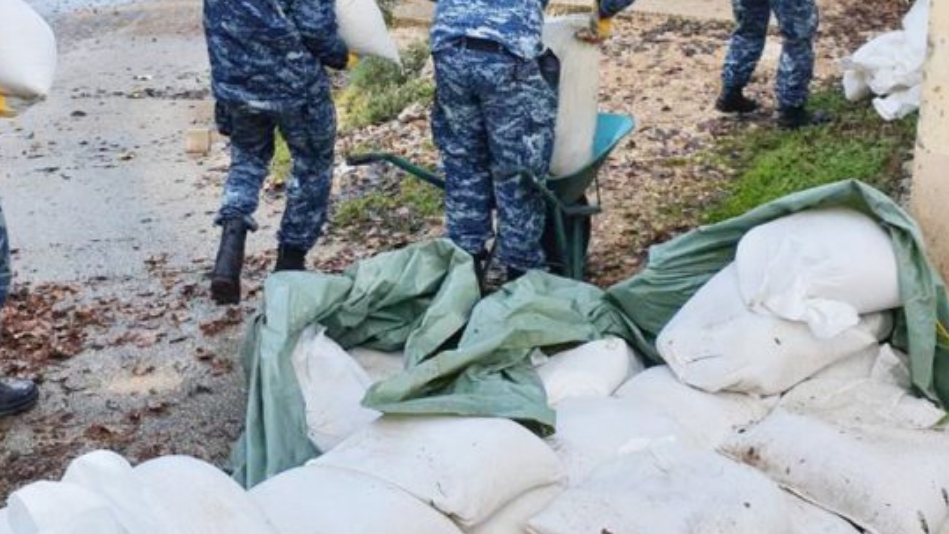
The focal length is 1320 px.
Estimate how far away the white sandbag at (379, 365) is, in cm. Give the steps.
Edge pixels: (350, 354), (403, 360)
Real size ~ 14.1 cm
Apparent size = sqrt((403 - 350)**2 + (360 - 354)**2) = 53 px
Distance from the camera = focal length * real size / apparent size = 1320 * 14.1 / 53 = 351.2 cm
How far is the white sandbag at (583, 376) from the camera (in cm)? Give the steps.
Edge pixels: (544, 390), (640, 360)
Real size ~ 25.0 cm
Apparent size = sqrt((640 - 544)**2 + (390 - 360)**2) = 101 px
Distance from the camera = focal length * real size / apparent size = 1320 * 25.0 / 101 = 326.7 cm
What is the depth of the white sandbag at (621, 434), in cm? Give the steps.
Edge pixels: (564, 473), (695, 437)
Real size ~ 30.3 cm
Apparent size = sqrt((695 - 564)**2 + (473 - 437)**2) = 136 px
Distance from the camera = focal length * real size / apparent size = 1320 * 30.3 / 136 = 294.1 cm
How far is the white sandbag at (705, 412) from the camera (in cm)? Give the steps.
Edge pixels: (621, 385), (755, 423)
Real size ~ 32.7 cm
Apparent size = sqrt((755 - 621)**2 + (423 - 385)**2) = 139 px
Distance from the camera = focal length * real size / apparent size = 1320 * 32.7 / 139 = 310.5 cm
